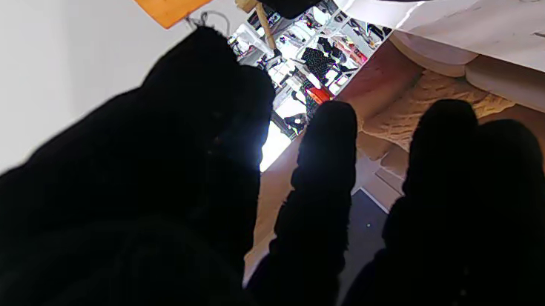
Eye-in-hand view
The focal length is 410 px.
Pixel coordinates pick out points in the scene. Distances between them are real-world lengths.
The distance separating the point at (x=51, y=35) and the point at (x=510, y=90) is roughly 92 centimetres.
The point at (x=457, y=96) and the point at (x=17, y=88) differ in depth, and the closer of them is the point at (x=457, y=96).
The camera sees the point at (x=51, y=35) at a depth of 87 centimetres.
In camera coordinates, the point at (x=414, y=80) has a depth of 88 centimetres.
Of the point at (x=87, y=52) and the point at (x=510, y=90), the one with the larger depth is the point at (x=87, y=52).
The image puts the point at (x=544, y=119) at a depth of 61 centimetres.
